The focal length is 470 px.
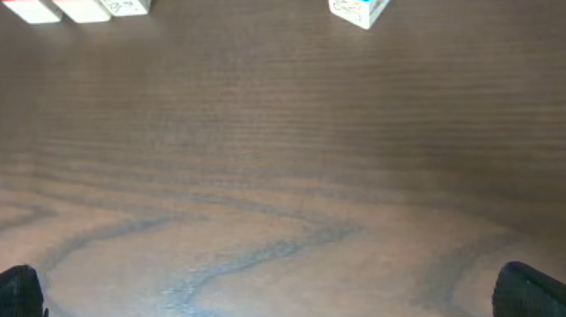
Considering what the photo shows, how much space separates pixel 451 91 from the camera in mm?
273

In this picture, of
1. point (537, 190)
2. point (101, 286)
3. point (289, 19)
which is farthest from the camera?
point (289, 19)

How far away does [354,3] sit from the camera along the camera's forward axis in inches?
10.77

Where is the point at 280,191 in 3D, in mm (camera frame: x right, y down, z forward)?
(-2, 19, 275)

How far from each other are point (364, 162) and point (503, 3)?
13.0 cm

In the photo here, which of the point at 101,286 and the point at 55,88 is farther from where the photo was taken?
the point at 55,88

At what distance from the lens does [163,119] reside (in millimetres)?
301

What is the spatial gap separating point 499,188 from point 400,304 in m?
0.081

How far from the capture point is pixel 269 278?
0.864 ft

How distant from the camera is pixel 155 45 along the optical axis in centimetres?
31.7

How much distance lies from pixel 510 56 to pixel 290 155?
14.0 centimetres

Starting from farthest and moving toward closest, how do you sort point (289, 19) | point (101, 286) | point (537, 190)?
1. point (289, 19)
2. point (101, 286)
3. point (537, 190)

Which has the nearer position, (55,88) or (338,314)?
(338,314)

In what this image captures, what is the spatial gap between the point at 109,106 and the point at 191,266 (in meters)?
0.123

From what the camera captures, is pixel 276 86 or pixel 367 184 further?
pixel 276 86

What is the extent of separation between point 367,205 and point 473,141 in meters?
0.069

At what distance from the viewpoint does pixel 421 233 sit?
0.256 metres

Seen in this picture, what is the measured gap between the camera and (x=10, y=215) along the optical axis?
301 mm

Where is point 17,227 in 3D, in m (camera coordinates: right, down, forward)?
(-0.173, 0.045, 0.298)

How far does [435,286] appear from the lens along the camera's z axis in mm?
248

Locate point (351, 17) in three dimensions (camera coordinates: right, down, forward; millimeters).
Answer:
(43, -89, 290)

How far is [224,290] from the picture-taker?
0.872 feet

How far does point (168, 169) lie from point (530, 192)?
0.206 meters
